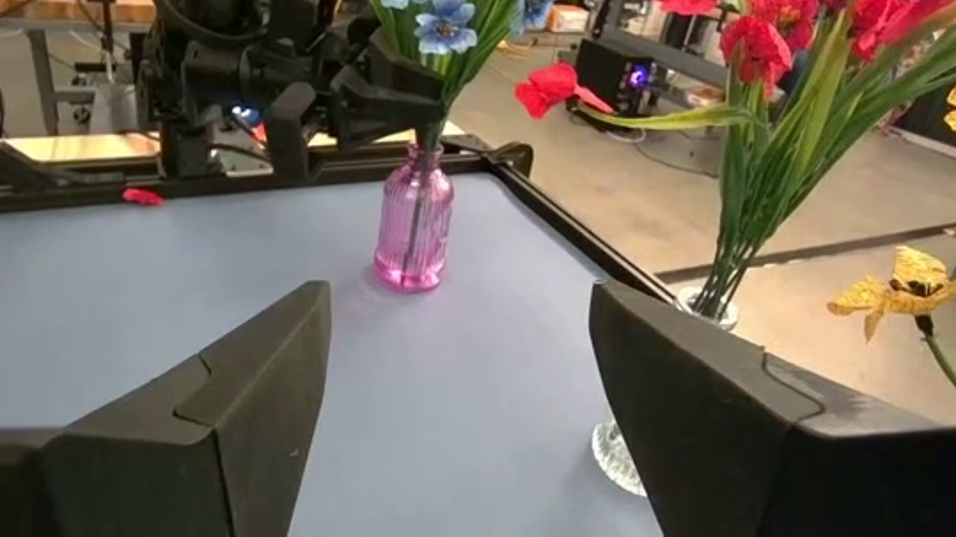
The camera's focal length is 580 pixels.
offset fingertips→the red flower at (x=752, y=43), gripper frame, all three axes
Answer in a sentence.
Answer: Go 10.0 cm right, 4.2 cm up and 10.5 cm forward.
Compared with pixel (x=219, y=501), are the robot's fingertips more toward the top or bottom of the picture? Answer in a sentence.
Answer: The robot's fingertips are closer to the top edge than pixel (x=219, y=501).
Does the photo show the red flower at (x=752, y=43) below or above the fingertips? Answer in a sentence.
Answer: The red flower at (x=752, y=43) appears above the fingertips in the photo.
